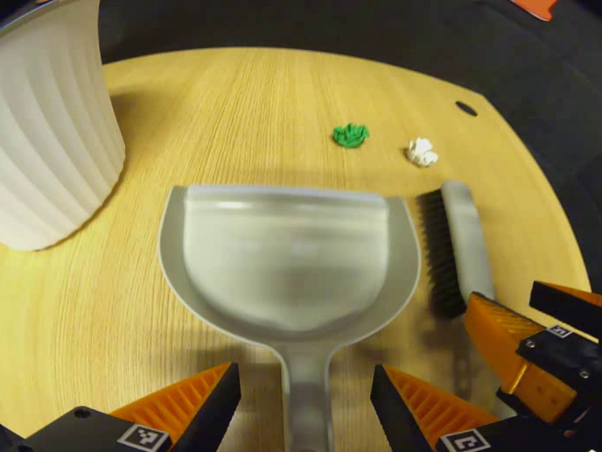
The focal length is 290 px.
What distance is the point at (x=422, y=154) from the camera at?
299mm

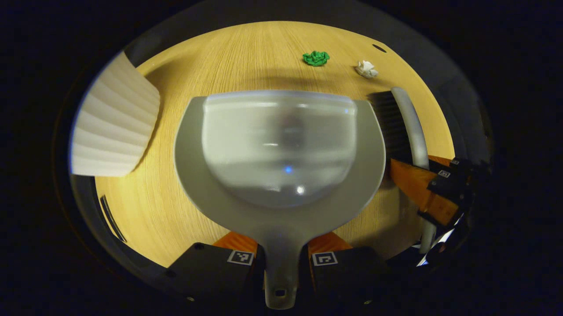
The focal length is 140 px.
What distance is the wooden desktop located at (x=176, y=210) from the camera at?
147mm

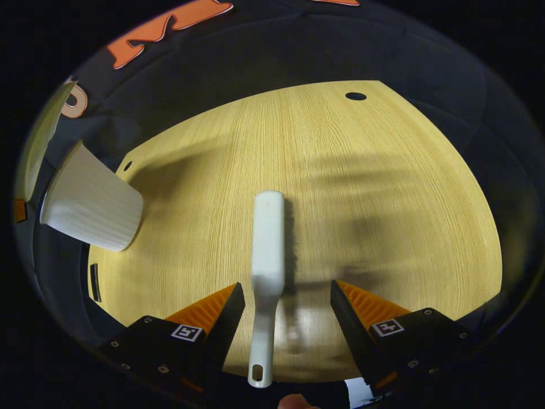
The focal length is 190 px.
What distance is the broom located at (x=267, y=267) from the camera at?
159mm

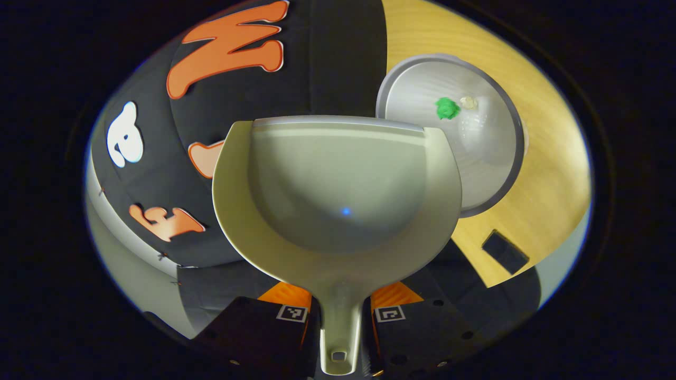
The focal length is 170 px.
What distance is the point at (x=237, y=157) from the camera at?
133mm

